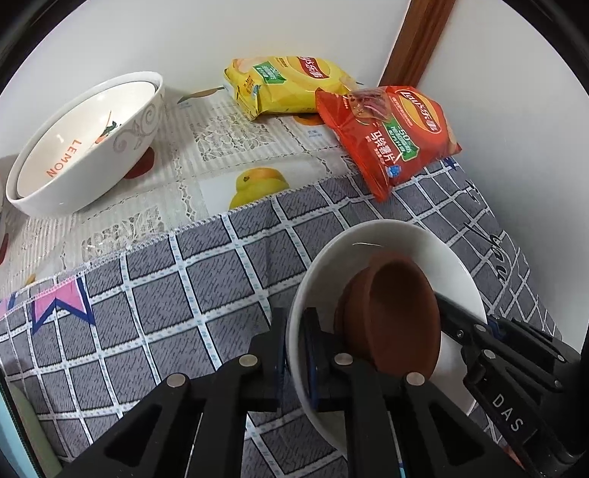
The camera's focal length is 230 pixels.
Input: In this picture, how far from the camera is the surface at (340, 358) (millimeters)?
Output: 74 mm
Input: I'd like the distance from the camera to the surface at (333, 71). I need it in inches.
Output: 10.0 in
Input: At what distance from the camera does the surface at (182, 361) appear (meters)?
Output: 0.116 m
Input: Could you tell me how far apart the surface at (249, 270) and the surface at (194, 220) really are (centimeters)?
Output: 5.7 cm
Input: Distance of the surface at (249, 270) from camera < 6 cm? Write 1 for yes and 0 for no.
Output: 0
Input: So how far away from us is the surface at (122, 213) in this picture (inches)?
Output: 6.0 in
